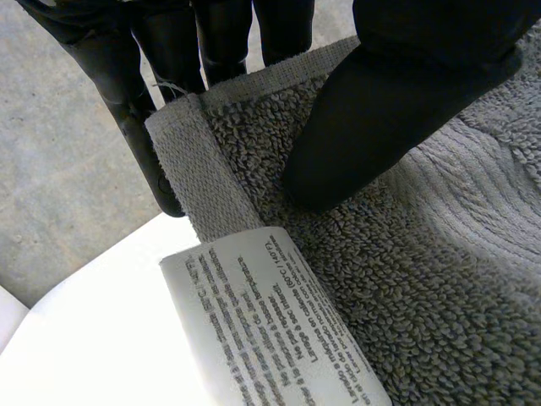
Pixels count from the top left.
<question>Determine whether the point at 117,172 is located at a distance greater than 9 inches from the camera. Yes or no?</question>
<answer>yes</answer>
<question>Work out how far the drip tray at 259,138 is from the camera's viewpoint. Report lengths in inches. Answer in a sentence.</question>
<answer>I can't see the drip tray here.</answer>
<question>Point to a white tabletop, then give the depth in inches.</question>
<answer>94,337, 10.8 inches</answer>
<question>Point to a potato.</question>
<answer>The camera can't see the potato from here.</answer>
<question>please estimate depth for the point at 138,255
Report lengths in inches. Answer in a sentence.</question>
<answer>The depth is 15.7 inches.</answer>
